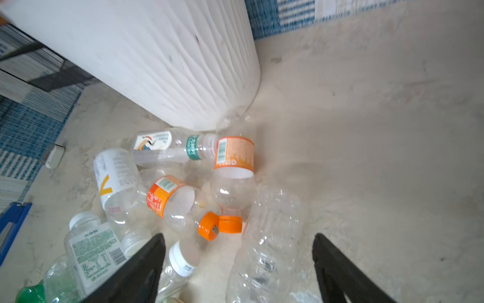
What is the two-direction offset between the gripper axis and the bottle at (x=182, y=260)?
Answer: 6.7 cm to the left / 11.6 cm down
